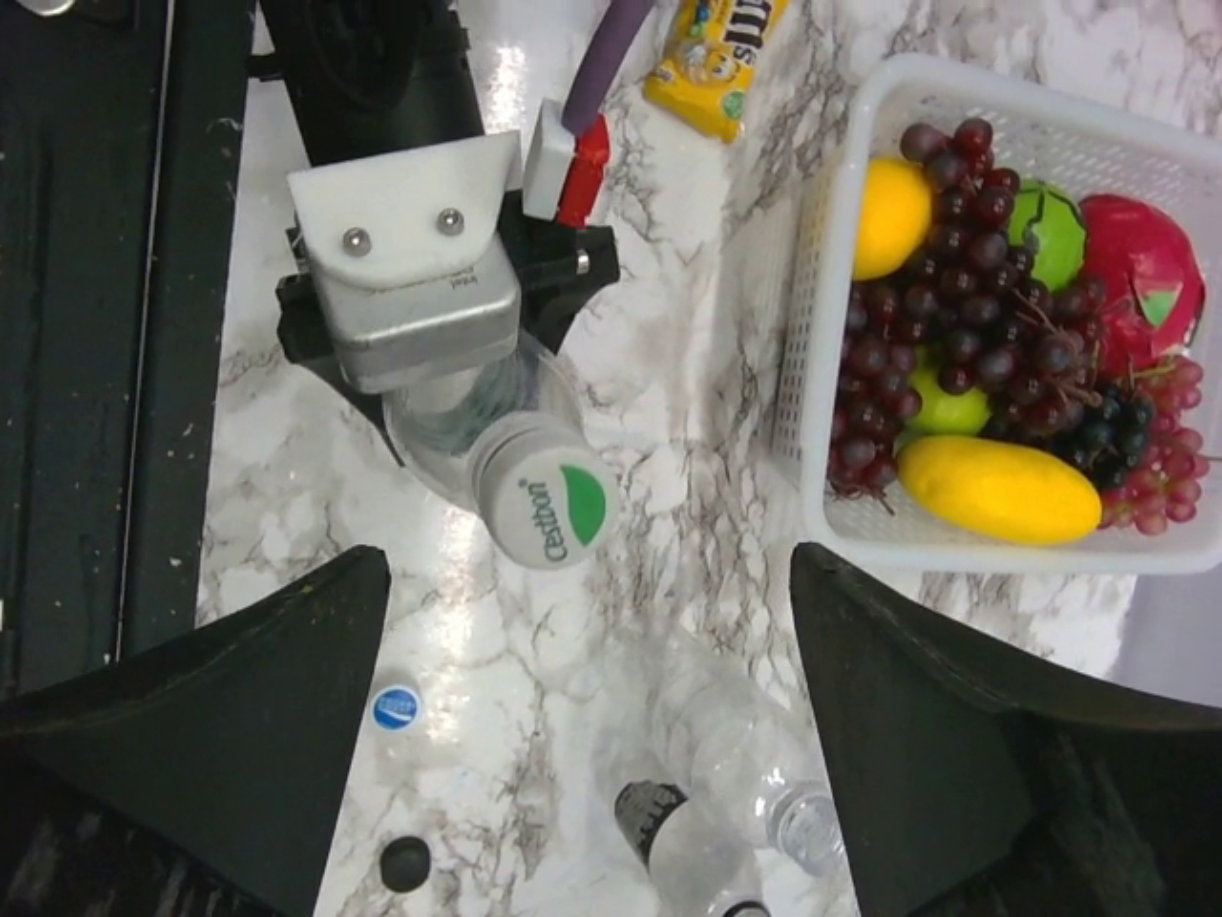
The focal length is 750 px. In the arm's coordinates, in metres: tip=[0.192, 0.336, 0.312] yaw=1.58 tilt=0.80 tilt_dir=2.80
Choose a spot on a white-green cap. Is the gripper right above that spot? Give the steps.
White-green cap: pixel (545, 488)
Spot straight below the gripper: (553, 535)
Error right in the picture ≈ -0.002 m
Error up in the picture ≈ 0.012 m
Picture right, in the arm's axes = (cos(yaw), sin(yaw)) = (cos(1.58), sin(1.58)) = (-0.009, 1.000)
Picture up, in the arm's axes = (-sin(yaw), cos(yaw)) = (-1.000, -0.009)
Move = error right · picture right + error up · picture up = -0.002 · (-0.009, 1.000) + 0.012 · (-1.000, -0.009) = (-0.012, -0.002) m
Goal = tip + move = (0.192, 0.336) + (-0.012, -0.002) = (0.180, 0.334) m
Distance to move = √((-0.012)² + (-0.002)²) = 0.012 m
Lined up (within 0.02 m)? 0.012 < 0.02, so yes
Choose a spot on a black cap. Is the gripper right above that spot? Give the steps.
Black cap: pixel (405, 860)
Spot straight below the gripper: (553, 535)
Error right in the picture ≈ -0.027 m
Error up in the picture ≈ -0.255 m
Picture right, in the arm's axes = (cos(yaw), sin(yaw)) = (cos(1.58), sin(1.58)) = (-0.009, 1.000)
Picture up, in the arm's axes = (-sin(yaw), cos(yaw)) = (-1.000, -0.009)
Move = error right · picture right + error up · picture up = -0.027 · (-0.009, 1.000) + (-0.255) · (-1.000, -0.009) = (0.255, -0.025) m
Goal = tip + move = (0.192, 0.336) + (0.255, -0.025) = (0.447, 0.311) m
Distance to move = √(0.255² + (-0.025)²) = 0.256 m
Lined up (within 0.02 m)? 0.256 ≥ 0.02, so no
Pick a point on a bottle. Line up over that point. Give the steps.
Bottle: pixel (701, 868)
Spot straight below the gripper: (553, 535)
Error right in the picture ≈ 0.117 m
Error up in the picture ≈ -0.223 m
Picture right, in the arm's axes = (cos(yaw), sin(yaw)) = (cos(1.58), sin(1.58)) = (-0.009, 1.000)
Picture up, in the arm's axes = (-sin(yaw), cos(yaw)) = (-1.000, -0.009)
Move = error right · picture right + error up · picture up = 0.117 · (-0.009, 1.000) + (-0.223) · (-1.000, -0.009) = (0.222, 0.119) m
Goal = tip + move = (0.192, 0.336) + (0.222, 0.119) = (0.414, 0.455) m
Distance to move = √(0.222² + 0.119²) = 0.252 m
Lined up to begin with (within 0.02 m)? 0.252 ≥ 0.02, so no
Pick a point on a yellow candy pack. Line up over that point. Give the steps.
Yellow candy pack: pixel (701, 81)
Spot straight below the gripper: (553, 535)
Error right in the picture ≈ 0.155 m
Error up in the picture ≈ 0.198 m
Picture right, in the arm's axes = (cos(yaw), sin(yaw)) = (cos(1.58), sin(1.58)) = (-0.009, 1.000)
Picture up, in the arm's axes = (-sin(yaw), cos(yaw)) = (-1.000, -0.009)
Move = error right · picture right + error up · picture up = 0.155 · (-0.009, 1.000) + 0.198 · (-1.000, -0.009) = (-0.199, 0.153) m
Goal = tip + move = (0.192, 0.336) + (-0.199, 0.153) = (-0.007, 0.489) m
Distance to move = √((-0.199)² + 0.153²) = 0.251 m
Lined up to begin with (within 0.02 m)? 0.251 ≥ 0.02, so no
